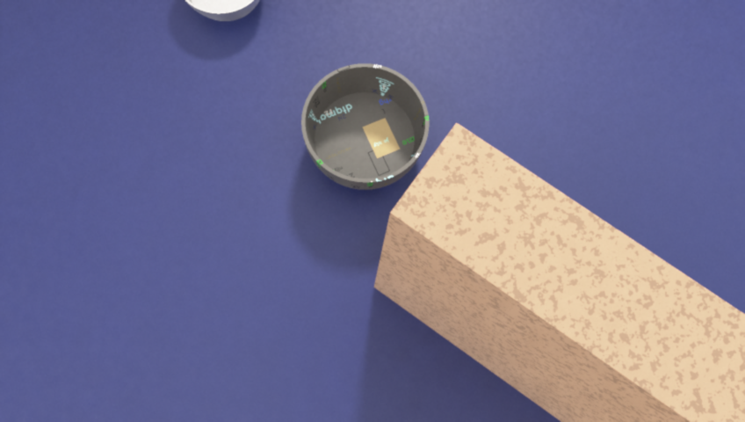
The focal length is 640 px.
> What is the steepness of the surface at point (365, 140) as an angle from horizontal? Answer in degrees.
~0°
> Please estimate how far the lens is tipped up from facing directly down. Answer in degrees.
~15°
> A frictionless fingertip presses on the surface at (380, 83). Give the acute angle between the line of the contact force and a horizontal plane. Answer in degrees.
~10°
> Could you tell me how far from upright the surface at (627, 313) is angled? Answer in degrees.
~90°
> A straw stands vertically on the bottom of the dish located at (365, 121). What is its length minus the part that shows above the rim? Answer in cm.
~2.6 centimetres
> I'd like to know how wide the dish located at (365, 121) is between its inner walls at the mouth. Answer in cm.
~6.8 centimetres
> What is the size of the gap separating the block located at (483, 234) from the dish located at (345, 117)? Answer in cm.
~2.8 centimetres
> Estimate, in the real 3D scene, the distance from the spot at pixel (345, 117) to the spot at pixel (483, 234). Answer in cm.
~20.0 centimetres
